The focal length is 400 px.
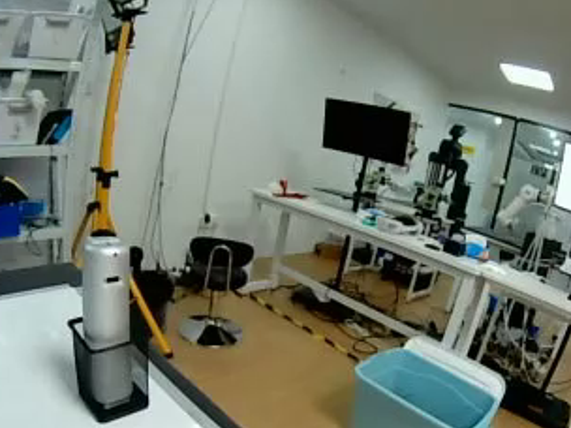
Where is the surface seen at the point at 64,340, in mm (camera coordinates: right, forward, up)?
(-333, 502, -172)

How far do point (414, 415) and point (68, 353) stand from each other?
116.2cm

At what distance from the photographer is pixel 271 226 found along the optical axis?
362.7 centimetres

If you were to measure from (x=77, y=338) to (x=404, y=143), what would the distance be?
2.256m

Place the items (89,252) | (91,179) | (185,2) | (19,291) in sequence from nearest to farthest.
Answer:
(89,252) → (19,291) → (91,179) → (185,2)

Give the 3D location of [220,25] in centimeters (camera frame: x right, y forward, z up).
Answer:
(-50.6, 278.7, 147.2)

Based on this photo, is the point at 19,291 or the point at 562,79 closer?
the point at 19,291

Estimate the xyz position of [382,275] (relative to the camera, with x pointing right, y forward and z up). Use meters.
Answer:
(0.975, 3.879, -0.603)

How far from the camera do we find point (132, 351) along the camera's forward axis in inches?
14.91

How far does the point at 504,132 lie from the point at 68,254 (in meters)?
5.620

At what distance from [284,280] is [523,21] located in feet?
10.164

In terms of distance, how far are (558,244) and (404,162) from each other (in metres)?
1.466

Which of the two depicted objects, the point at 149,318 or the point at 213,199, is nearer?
the point at 149,318

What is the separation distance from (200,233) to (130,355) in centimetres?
276.4

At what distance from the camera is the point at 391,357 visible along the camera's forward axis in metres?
1.560

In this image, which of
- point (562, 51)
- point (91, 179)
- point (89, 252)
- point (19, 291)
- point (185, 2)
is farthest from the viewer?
point (562, 51)

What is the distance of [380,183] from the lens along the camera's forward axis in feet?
11.260

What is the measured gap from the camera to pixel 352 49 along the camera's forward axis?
12.798 feet

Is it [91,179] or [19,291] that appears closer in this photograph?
[19,291]

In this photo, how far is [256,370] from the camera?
185.6 cm

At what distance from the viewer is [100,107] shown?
229.2 centimetres

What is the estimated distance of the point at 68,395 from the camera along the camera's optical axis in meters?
0.390

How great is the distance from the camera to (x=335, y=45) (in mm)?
3707
